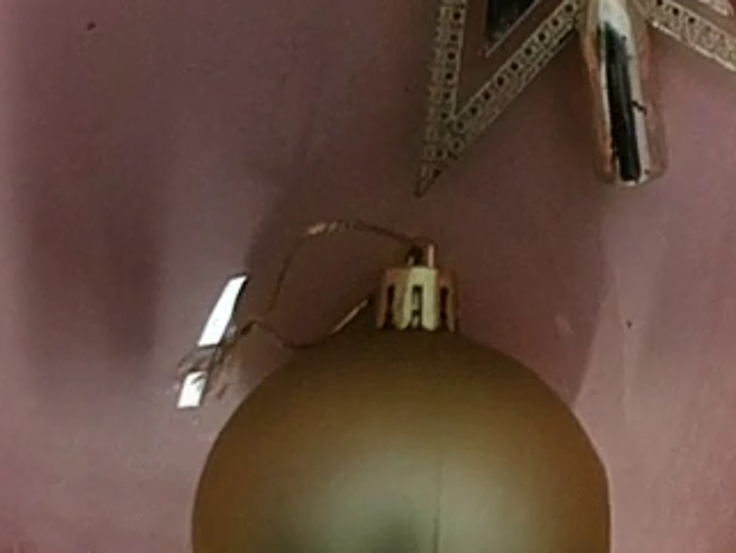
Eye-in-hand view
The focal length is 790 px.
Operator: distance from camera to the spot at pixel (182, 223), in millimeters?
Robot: 115 millimeters
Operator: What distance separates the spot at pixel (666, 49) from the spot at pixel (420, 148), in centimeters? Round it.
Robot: 4 centimeters
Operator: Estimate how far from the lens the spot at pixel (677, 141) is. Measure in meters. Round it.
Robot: 0.11 meters
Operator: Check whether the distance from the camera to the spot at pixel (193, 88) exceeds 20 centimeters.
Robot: no
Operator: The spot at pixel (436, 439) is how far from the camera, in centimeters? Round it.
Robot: 9 centimeters
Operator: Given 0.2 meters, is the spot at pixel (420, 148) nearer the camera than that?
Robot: yes
